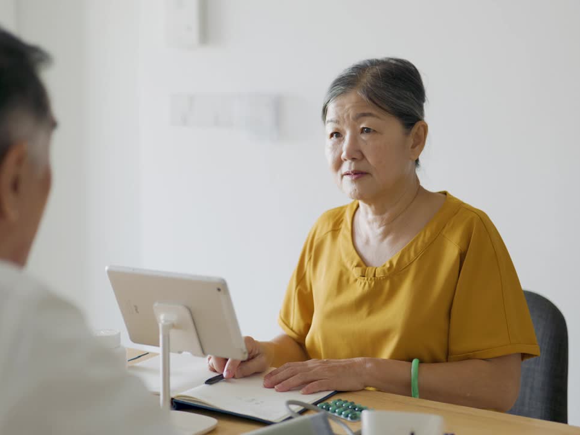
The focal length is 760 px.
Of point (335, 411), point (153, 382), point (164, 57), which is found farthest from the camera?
point (164, 57)

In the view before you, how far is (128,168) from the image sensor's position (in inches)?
146

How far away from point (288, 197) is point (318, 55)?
0.58m

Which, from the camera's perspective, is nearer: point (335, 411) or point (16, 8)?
point (335, 411)

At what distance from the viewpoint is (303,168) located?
10.00 ft

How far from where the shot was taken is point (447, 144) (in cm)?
272

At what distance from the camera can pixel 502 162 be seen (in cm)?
263

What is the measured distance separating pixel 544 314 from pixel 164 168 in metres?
2.03

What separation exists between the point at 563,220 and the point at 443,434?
144 centimetres

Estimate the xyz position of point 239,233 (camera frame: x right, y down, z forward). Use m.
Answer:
(-0.22, 0.07, 3.24)

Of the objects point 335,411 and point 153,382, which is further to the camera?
point 153,382

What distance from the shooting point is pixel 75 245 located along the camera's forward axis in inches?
154

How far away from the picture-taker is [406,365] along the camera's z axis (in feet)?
5.42

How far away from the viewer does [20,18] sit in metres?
3.79

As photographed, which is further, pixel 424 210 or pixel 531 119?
pixel 531 119

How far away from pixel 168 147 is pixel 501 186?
4.93 ft

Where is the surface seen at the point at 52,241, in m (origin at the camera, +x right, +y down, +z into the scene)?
(-1.24, 0.13, 3.92)

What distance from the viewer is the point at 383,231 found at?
1.87 meters

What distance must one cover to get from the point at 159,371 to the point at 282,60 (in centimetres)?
168

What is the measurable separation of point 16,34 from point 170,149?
2511 mm

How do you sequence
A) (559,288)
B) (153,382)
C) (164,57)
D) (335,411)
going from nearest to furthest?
(335,411), (153,382), (559,288), (164,57)

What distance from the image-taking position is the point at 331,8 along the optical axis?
2.93 m

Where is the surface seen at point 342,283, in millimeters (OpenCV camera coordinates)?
(130, 162, 1858)
